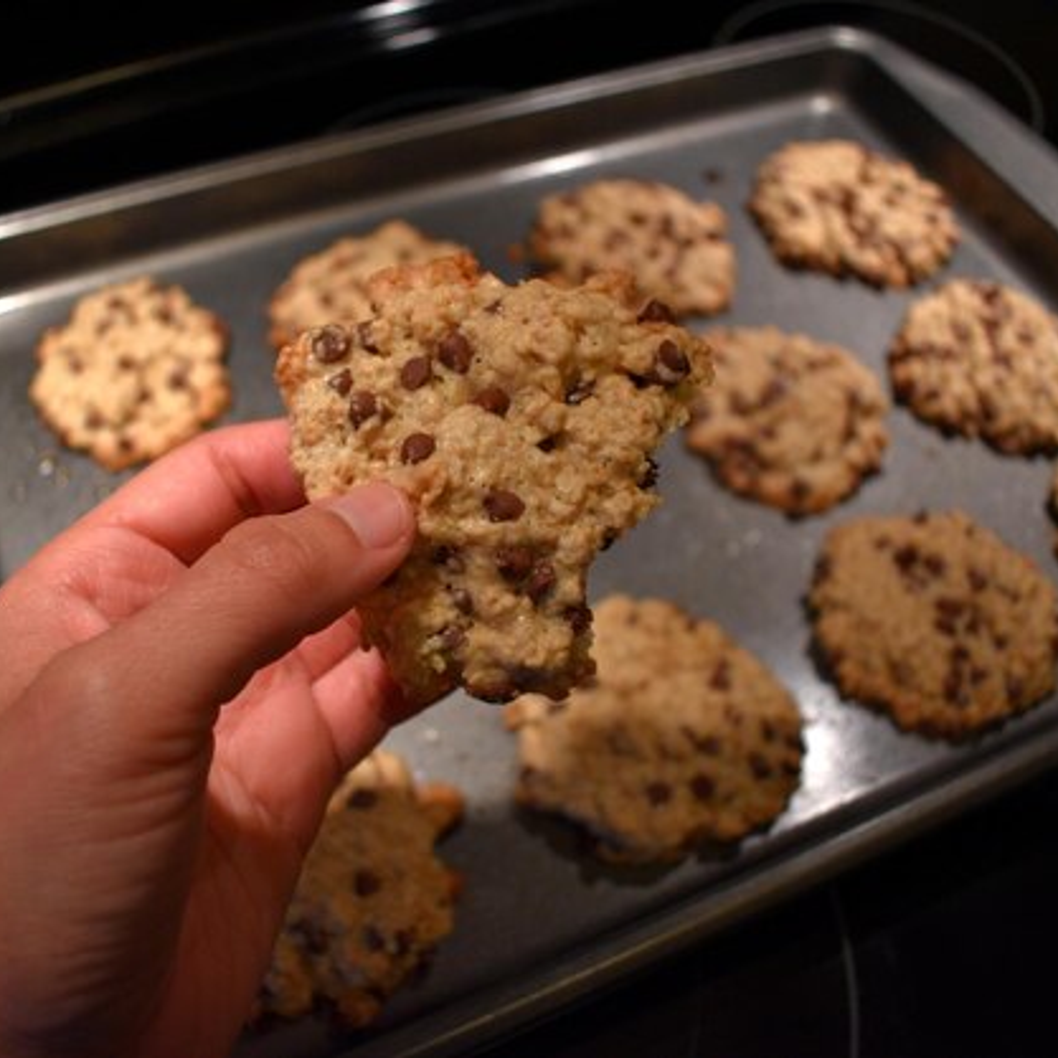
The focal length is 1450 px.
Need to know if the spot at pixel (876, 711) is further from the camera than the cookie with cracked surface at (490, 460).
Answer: yep
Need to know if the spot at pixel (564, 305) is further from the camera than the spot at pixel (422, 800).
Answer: nope
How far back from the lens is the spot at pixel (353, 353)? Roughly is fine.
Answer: approx. 11 inches
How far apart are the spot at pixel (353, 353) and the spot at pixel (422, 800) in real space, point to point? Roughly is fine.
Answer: approx. 5 inches
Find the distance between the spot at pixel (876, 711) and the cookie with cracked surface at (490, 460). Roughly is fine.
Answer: approx. 7 inches
